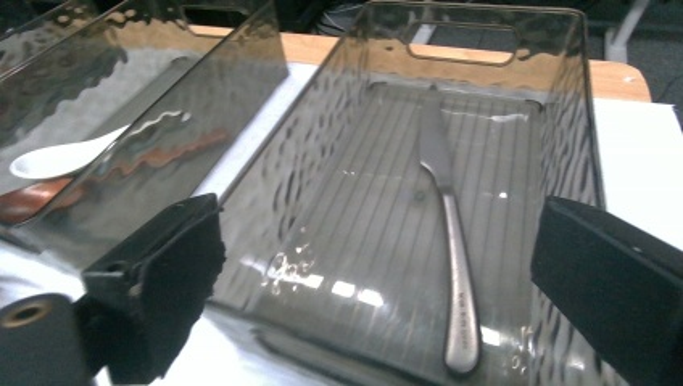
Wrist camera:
the knife at (459,272) z-depth (m):
0.199
the surface at (467,197)/the surface at (490,269) farther from lens:
surface at (467,197)
the surface at (134,295) depth (from camera) (m):
0.056
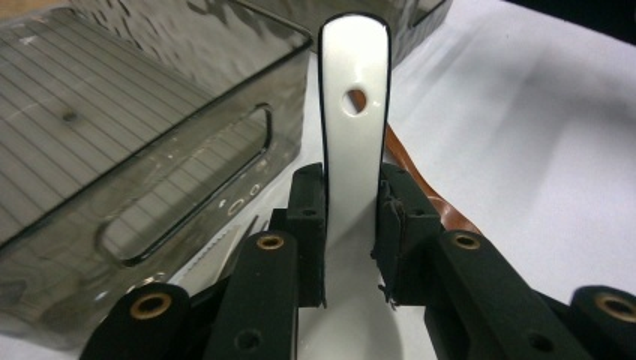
the spoon at (354,141) z-depth (m):
0.092
the surface at (456,222)/the surface at (150,129) farther from lens:
surface at (150,129)
the surface at (575,207) depth (from camera) (m):
0.200
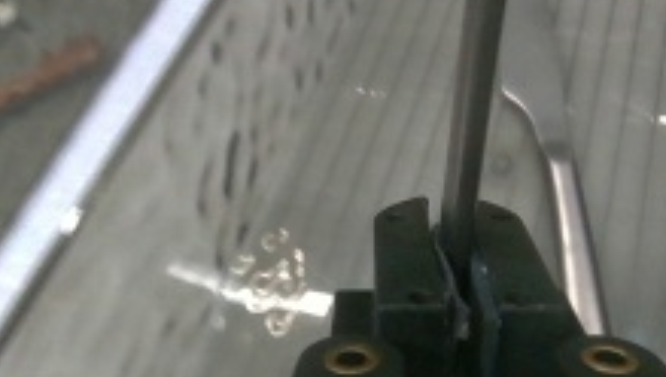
the surface at (250,320) z-depth (m):
0.204
the surface at (515,104)/the surface at (65,284) farther from lens:
surface at (515,104)
the surface at (436,180) depth (from camera) (m):
0.221
